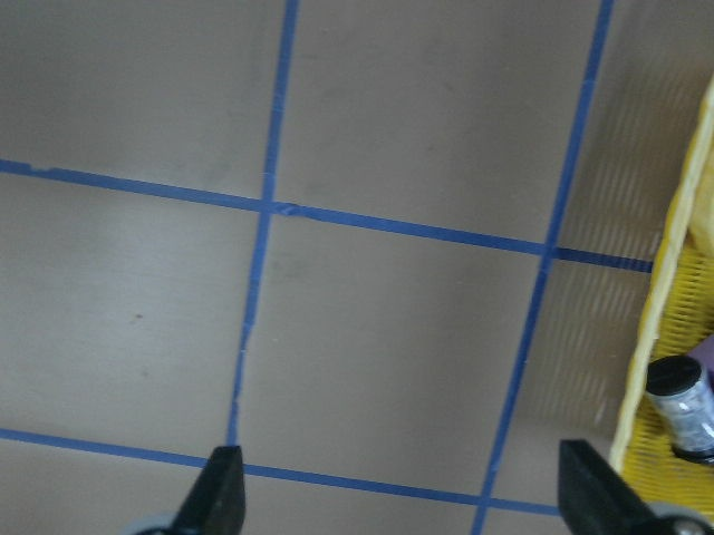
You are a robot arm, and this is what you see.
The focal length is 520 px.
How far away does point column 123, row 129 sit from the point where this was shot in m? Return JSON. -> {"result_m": 0.41}
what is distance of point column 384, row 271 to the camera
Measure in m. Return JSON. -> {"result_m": 0.44}
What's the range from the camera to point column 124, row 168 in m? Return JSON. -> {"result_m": 0.42}
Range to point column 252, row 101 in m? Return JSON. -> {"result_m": 0.41}
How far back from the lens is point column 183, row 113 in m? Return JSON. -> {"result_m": 0.41}
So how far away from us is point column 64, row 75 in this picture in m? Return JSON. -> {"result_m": 0.40}
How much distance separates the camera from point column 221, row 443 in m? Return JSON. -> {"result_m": 0.47}
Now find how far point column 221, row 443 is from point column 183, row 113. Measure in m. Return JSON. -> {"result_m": 0.29}
